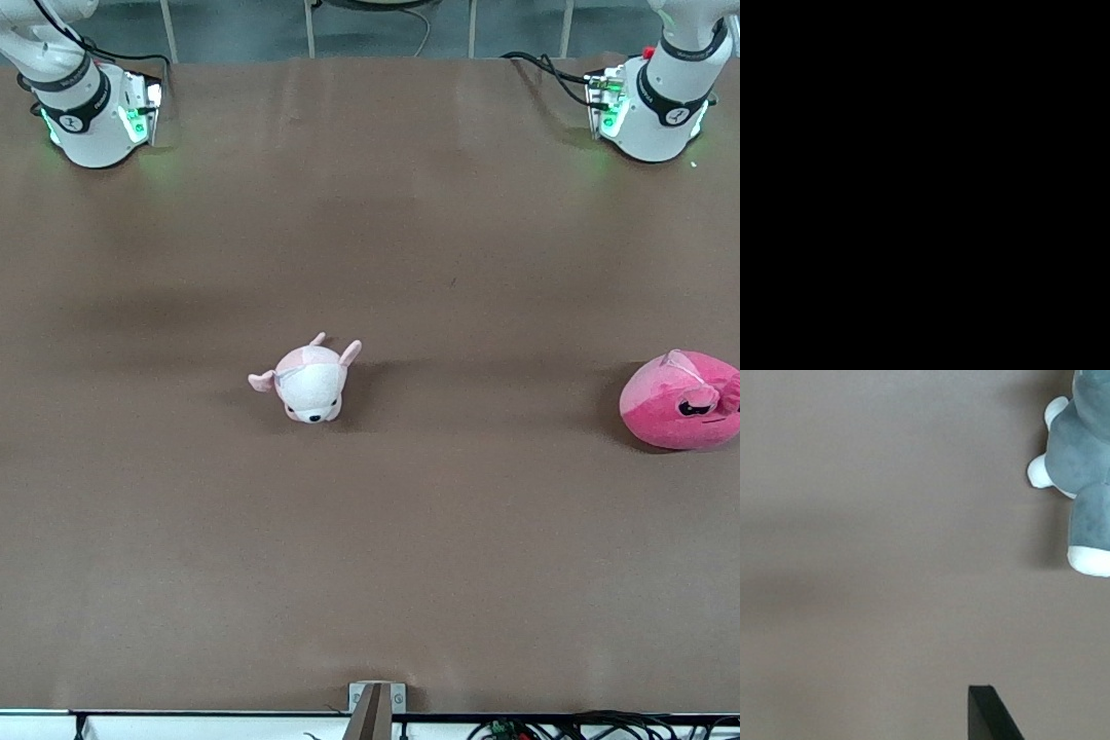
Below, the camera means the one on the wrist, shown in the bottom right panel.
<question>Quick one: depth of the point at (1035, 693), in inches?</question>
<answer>The camera is 29 in from the point at (1035, 693).</answer>
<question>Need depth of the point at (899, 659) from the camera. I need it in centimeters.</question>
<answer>69 cm or so.</answer>
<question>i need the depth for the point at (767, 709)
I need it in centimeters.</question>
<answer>Its depth is about 69 cm.</answer>
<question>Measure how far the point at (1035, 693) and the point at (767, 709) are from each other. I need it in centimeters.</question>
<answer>Somewhere around 36 cm.</answer>
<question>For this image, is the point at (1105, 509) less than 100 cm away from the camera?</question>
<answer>yes</answer>
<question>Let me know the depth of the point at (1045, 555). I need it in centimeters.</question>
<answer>68 cm.</answer>
